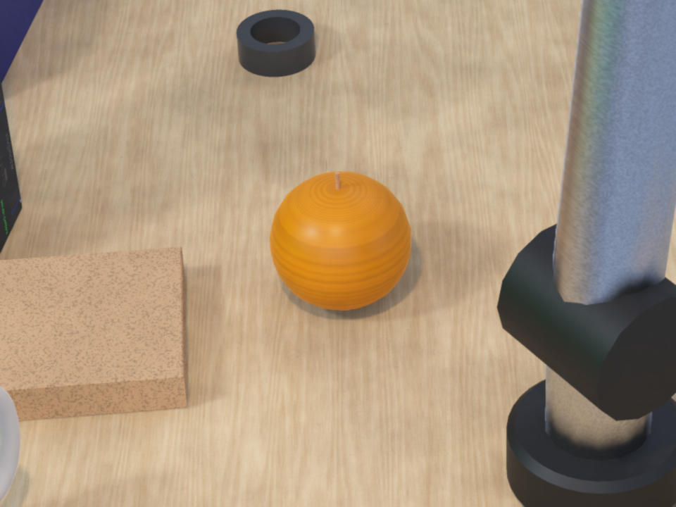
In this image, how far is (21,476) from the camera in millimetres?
1093

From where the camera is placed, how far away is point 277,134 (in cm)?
131.8

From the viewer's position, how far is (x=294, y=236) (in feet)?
3.761

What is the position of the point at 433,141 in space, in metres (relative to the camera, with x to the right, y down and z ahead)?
(0.057, -0.068, 1.306)

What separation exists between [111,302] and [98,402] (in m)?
0.066

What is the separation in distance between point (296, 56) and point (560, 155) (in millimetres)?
187

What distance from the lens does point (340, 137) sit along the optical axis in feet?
4.307

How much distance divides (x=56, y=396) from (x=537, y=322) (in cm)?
26.7

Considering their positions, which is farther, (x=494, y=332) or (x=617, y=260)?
(x=494, y=332)

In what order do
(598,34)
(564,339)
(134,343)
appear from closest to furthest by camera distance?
1. (598,34)
2. (564,339)
3. (134,343)

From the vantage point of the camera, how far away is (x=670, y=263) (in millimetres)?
1204

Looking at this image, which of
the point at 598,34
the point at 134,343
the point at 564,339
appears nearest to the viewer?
the point at 598,34

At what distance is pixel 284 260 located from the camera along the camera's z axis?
115.4 cm

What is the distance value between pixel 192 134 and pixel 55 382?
257 millimetres

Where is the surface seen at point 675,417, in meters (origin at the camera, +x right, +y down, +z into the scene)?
(0.164, 0.080, 1.055)

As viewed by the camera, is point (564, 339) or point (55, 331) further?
point (55, 331)

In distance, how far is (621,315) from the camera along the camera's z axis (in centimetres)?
96.8

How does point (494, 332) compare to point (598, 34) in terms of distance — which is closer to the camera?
point (598, 34)

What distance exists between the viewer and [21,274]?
1.185 meters

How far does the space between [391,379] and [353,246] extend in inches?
2.87

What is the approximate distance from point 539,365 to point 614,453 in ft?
0.389

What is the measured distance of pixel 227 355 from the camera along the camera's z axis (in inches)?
45.65

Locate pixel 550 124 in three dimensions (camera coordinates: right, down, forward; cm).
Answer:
(12.9, -7.8, 131.4)
